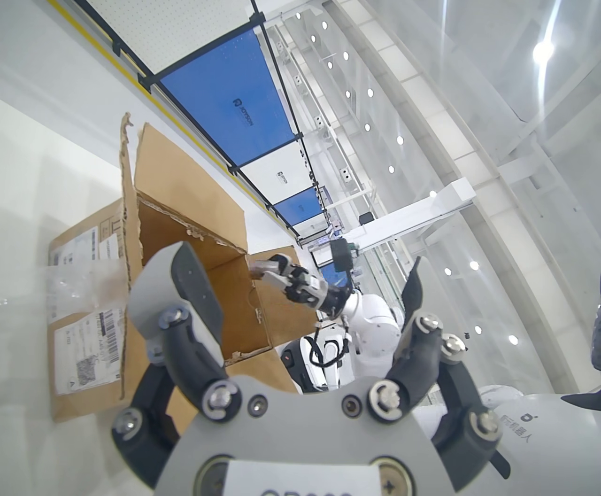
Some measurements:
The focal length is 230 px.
Input: Depth to point (x=274, y=53), please.
Output: Around 6.7 ft.
Input: How far off is the roof beam @ (x=450, y=141) from whoever took this picture?
Output: Close to 14.5 ft.
Input: Based on this photo, what's the distance between the roof beam @ (x=450, y=141) and point (x=521, y=218)?
Output: They're about 6.7 ft apart.
